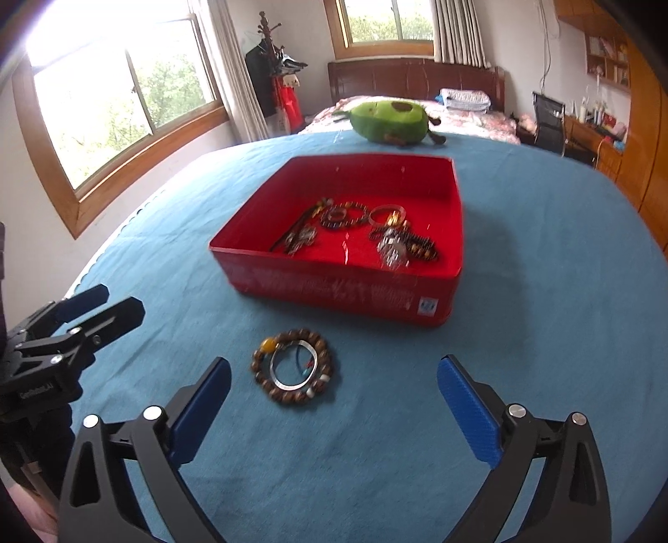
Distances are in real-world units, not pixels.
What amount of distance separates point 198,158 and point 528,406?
44.31 inches

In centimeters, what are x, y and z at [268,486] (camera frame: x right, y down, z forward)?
(-5.2, 16.0, 15.2)

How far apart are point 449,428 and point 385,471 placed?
0.059 m

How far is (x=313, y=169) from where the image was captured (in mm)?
385

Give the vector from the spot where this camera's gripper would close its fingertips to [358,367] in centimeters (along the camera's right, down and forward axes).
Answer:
(1.9, 3.4, 8.2)

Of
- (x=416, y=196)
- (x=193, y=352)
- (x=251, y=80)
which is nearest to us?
(x=193, y=352)

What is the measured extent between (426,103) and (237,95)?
164.8cm

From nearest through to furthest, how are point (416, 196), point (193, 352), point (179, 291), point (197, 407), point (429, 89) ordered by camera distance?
1. point (197, 407)
2. point (193, 352)
3. point (179, 291)
4. point (416, 196)
5. point (429, 89)

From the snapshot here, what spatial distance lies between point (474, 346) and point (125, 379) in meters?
0.400

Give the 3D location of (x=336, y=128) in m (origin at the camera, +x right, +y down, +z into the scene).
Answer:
(0.021, -1.183, 1.694)

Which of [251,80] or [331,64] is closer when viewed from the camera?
[251,80]

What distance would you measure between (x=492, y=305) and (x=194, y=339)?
32.0cm

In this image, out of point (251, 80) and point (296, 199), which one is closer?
point (296, 199)

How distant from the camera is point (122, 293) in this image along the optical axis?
1.133 ft

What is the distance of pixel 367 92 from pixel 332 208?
258.5cm

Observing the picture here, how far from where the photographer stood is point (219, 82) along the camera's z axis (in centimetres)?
137.3

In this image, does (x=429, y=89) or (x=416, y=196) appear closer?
(x=416, y=196)

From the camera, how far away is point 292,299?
261 millimetres

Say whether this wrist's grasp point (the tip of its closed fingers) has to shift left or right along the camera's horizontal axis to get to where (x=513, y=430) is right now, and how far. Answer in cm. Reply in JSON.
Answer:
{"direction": "right", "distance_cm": 5.3}

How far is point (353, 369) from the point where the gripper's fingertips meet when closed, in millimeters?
90

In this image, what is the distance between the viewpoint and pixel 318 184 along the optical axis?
15.86 inches

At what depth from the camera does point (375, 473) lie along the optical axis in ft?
0.495

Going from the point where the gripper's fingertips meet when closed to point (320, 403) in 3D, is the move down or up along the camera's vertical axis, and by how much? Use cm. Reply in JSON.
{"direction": "down", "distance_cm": 6.1}

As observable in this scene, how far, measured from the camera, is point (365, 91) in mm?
2100

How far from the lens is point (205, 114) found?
1460mm

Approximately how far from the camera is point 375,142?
0.533 m

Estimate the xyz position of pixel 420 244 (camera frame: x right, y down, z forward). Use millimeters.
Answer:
(97, -45, 276)
